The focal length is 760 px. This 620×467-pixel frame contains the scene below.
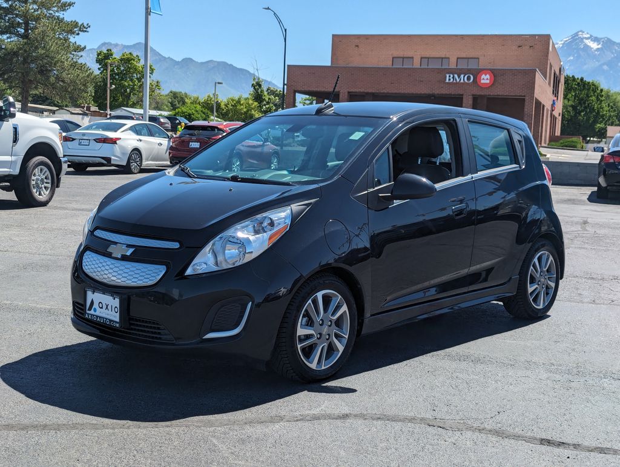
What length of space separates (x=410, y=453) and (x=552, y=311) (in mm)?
3604

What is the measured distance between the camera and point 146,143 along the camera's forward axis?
2161cm

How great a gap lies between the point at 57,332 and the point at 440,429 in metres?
2.95

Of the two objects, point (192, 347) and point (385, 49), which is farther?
point (385, 49)

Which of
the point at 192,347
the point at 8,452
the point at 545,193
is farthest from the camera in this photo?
the point at 545,193

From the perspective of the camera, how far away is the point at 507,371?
4992 mm

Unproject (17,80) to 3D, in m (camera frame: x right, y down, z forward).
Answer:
(-24.75, -12.90, 63.97)

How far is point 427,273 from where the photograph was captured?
17.1 ft

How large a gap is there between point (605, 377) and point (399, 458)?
2.04 meters

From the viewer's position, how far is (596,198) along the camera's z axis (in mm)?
18203

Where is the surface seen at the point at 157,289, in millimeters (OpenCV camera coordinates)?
(-830, 302, 4109)

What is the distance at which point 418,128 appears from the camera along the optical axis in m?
5.57

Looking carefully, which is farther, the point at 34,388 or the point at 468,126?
the point at 468,126

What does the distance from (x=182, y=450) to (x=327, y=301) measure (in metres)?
1.38

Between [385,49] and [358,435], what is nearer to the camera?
[358,435]

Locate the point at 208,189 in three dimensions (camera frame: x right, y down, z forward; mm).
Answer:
(-640, -279, 4777)

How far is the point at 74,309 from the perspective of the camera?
15.2 feet

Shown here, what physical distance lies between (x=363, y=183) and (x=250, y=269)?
3.59 feet

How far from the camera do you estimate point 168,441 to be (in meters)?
3.66

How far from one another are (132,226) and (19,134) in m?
8.53

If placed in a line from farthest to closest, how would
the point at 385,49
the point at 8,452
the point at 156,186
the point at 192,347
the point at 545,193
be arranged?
the point at 385,49 → the point at 545,193 → the point at 156,186 → the point at 192,347 → the point at 8,452

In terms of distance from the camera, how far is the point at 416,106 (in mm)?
5676

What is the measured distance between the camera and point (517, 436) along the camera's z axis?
3.90m
